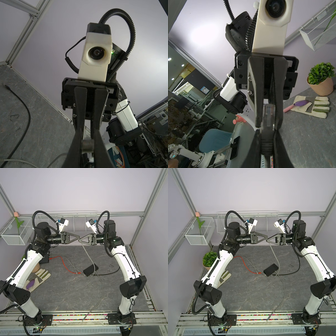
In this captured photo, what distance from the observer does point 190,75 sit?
0.982 metres

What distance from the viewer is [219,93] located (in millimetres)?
447

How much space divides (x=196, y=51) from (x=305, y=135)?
0.905 m

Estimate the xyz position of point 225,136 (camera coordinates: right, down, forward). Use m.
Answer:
(-0.425, 0.822, 1.681)

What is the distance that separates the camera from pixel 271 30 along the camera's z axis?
0.394 feet

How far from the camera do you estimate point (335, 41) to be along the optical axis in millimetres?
536

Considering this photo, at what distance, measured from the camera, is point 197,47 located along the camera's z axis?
29.39 inches

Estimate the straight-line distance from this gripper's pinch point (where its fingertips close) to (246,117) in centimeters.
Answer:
40.6

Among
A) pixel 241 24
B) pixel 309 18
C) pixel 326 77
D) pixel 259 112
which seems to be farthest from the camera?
pixel 309 18

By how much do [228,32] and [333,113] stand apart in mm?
599

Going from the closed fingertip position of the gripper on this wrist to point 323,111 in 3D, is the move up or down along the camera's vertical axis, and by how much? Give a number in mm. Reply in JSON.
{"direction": "down", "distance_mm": 98}

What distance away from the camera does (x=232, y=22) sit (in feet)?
0.623

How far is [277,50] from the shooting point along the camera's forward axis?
0.140m

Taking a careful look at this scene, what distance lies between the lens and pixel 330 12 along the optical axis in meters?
0.455

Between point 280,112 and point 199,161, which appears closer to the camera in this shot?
point 280,112

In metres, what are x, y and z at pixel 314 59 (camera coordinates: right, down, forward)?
(0.445, -0.167, 0.612)

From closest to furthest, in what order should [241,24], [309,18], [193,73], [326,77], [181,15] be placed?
[241,24] → [326,77] → [309,18] → [181,15] → [193,73]

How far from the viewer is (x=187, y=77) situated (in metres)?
0.994

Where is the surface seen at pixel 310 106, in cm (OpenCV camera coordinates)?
(38.2, 13.9, 56.8)

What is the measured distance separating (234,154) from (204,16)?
97.3 cm

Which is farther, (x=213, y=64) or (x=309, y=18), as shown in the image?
(x=213, y=64)

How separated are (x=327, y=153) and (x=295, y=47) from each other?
57.6 centimetres

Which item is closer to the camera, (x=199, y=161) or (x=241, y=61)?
(x=241, y=61)

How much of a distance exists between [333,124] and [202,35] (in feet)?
3.066

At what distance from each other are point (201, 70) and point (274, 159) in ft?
2.821

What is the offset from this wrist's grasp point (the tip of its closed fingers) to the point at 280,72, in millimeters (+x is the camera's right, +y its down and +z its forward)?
(22, -60, 16)

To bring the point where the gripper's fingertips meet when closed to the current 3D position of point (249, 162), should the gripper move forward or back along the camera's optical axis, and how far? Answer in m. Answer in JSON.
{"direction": "back", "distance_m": 0.035}
